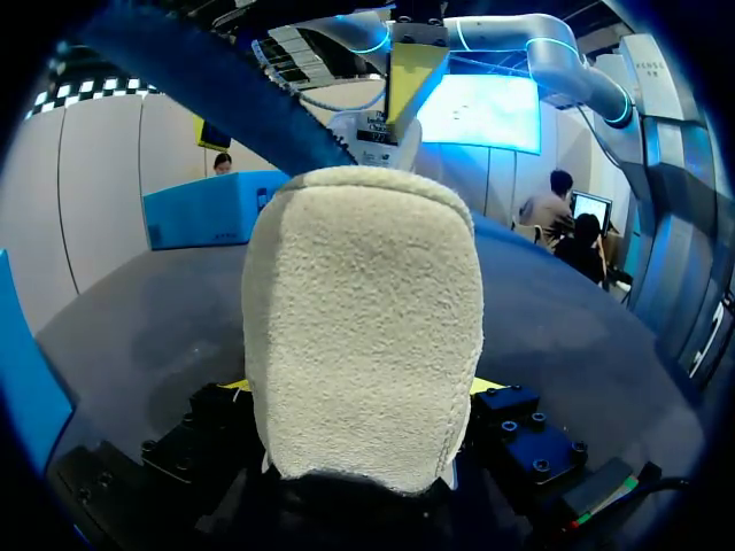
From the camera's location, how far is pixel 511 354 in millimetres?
165

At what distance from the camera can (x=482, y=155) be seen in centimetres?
178.2

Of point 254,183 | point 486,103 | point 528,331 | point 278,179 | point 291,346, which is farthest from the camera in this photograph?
point 486,103

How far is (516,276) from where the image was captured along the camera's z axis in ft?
1.01

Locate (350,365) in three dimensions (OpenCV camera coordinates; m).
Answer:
(-0.003, 0.019, 0.051)

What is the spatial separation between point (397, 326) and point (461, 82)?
7.212ft

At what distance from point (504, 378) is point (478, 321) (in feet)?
0.42

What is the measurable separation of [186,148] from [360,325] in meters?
2.68

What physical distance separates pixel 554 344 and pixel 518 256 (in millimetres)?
268

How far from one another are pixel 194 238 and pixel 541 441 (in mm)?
569

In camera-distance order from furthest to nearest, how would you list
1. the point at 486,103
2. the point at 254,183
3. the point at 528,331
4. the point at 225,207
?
the point at 486,103
the point at 254,183
the point at 225,207
the point at 528,331

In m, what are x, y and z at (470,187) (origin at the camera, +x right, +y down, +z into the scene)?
(0.963, -0.859, 1.967)

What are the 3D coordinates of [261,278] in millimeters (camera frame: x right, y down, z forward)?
(-25, -1, 54)

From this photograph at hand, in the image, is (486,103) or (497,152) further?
(497,152)

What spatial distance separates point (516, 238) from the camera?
51.4 centimetres

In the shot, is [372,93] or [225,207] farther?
[372,93]

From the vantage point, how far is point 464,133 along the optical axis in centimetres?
154.8

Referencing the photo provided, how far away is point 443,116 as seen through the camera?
158.8 centimetres

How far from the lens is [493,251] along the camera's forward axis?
405mm

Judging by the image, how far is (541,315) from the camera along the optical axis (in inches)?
8.42

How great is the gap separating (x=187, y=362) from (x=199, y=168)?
2579mm

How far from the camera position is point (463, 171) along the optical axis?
1.93 m

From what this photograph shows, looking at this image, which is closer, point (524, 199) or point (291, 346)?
point (291, 346)
